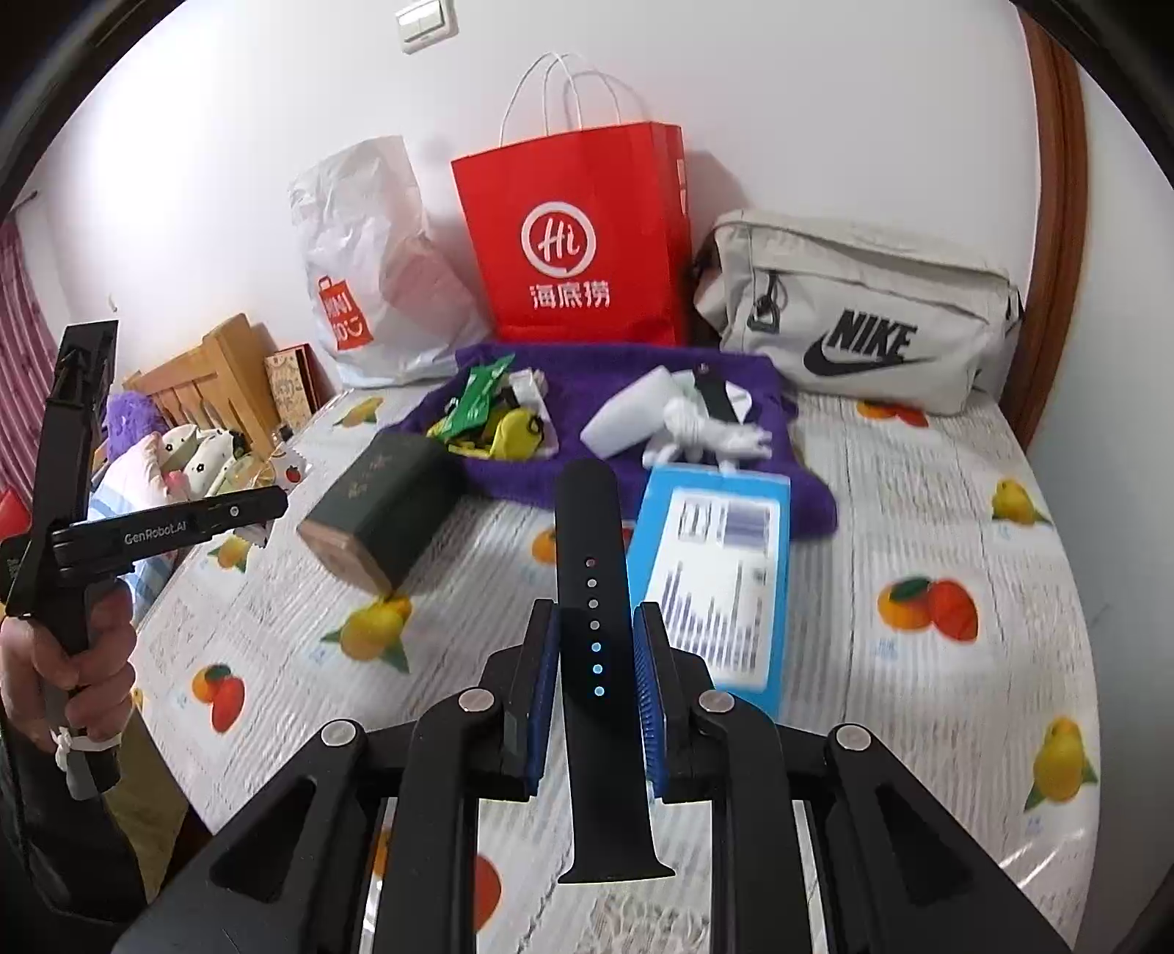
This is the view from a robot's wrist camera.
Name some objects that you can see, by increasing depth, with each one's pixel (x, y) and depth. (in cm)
- blue and white box: [709, 546]; 23.4 cm
- dark green box: [370, 528]; 28.5 cm
- white Nike bag: [874, 312]; 34.5 cm
- green snack packet: [472, 411]; 38.9 cm
- red paper bag: [580, 235]; 40.7 cm
- white plastic bag: [389, 309]; 44.9 cm
- purple towel: [580, 379]; 49.0 cm

